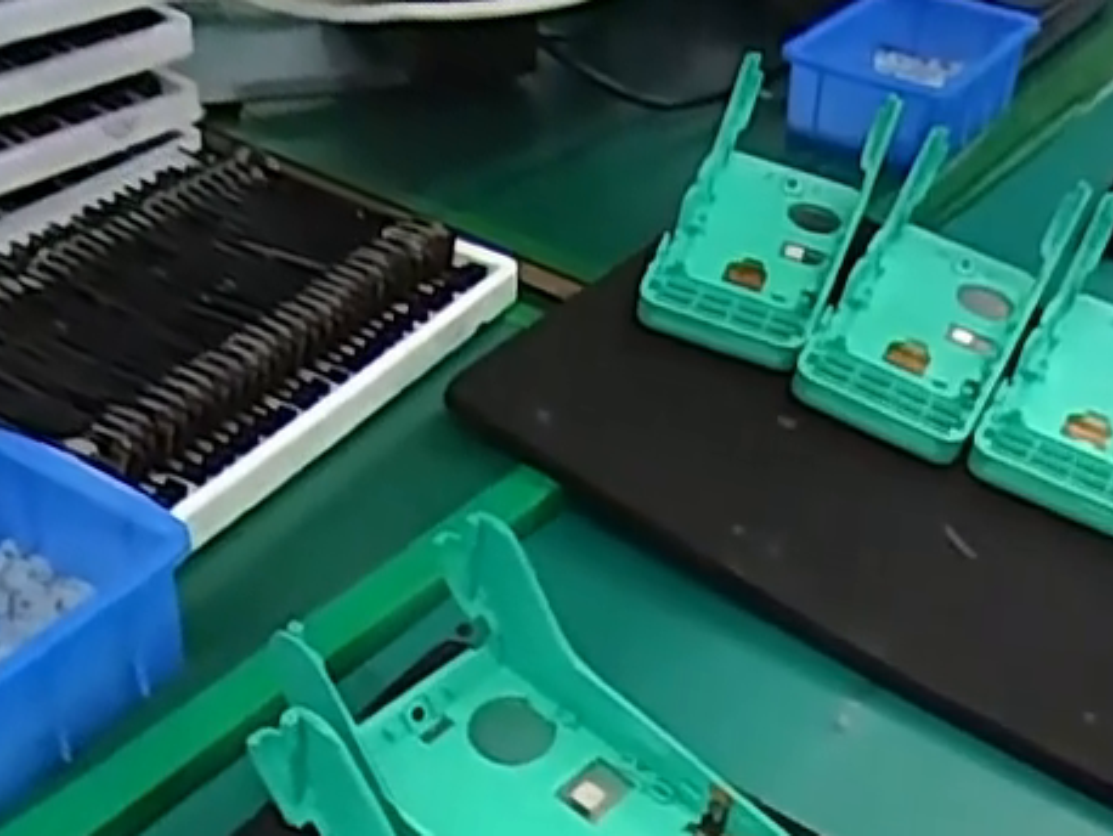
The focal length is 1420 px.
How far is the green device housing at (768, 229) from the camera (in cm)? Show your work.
Opposite edges: (893, 96), (778, 370)
Actual size: about 13.2 cm
Size in the image = sqrt((893 - 778)^2 + (370 - 96)^2) = 297 px
Depth = focal length * actual size / size in the image = 1420 * 13.2 / 297 = 63.1 cm
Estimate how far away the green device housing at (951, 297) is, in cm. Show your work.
Opposite edges: (1085, 181), (934, 463)
Actual size: about 13.6 cm
Size in the image = sqrt((1085 - 934)^2 + (463 - 181)^2) = 320 px
Depth = focal length * actual size / size in the image = 1420 * 13.6 / 320 = 60.4 cm
